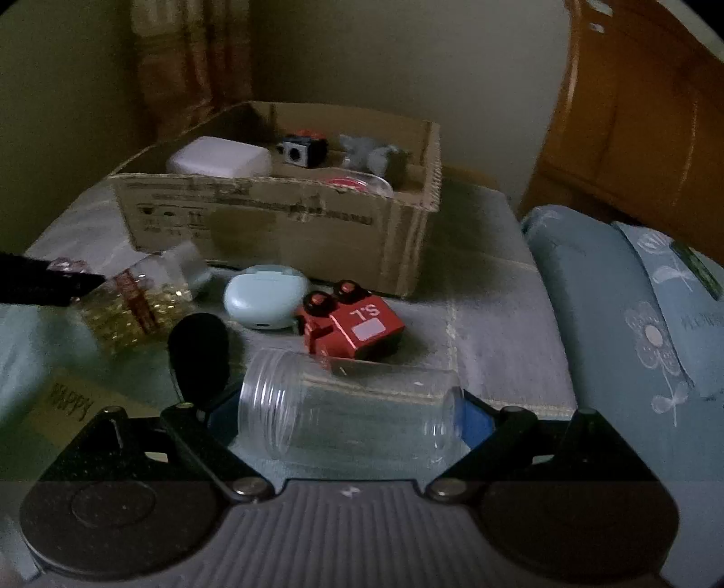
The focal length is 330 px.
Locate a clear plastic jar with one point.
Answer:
[352,406]

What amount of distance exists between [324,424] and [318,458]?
0.046 feet

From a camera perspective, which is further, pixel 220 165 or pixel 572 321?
pixel 572 321

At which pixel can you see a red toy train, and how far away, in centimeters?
[352,329], 18.6 centimeters

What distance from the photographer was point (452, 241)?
300 millimetres

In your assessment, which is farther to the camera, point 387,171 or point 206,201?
point 387,171

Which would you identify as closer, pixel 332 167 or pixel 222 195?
pixel 222 195

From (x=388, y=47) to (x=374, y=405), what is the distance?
840 millimetres

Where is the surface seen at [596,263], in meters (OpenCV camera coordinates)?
(0.441, -0.088, 0.483)

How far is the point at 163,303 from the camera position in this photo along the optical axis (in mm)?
190

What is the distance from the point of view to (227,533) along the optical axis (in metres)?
0.043

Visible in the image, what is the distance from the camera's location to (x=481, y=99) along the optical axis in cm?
66.2

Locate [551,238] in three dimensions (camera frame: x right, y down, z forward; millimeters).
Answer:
(366, -133, 525)

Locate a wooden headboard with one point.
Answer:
(633,112)

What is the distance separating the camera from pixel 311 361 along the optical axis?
12.1cm

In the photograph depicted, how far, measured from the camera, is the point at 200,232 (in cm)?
22.5

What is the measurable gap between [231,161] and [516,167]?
784 mm

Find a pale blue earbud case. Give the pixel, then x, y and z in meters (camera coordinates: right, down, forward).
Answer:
(267, 296), at (-0.051, -0.010, 0.207)

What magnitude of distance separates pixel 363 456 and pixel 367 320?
92mm

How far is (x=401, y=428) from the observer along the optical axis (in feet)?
0.366

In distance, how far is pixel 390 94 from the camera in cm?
71.1

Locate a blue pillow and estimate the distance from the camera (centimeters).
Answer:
(633, 324), 39.4 centimeters
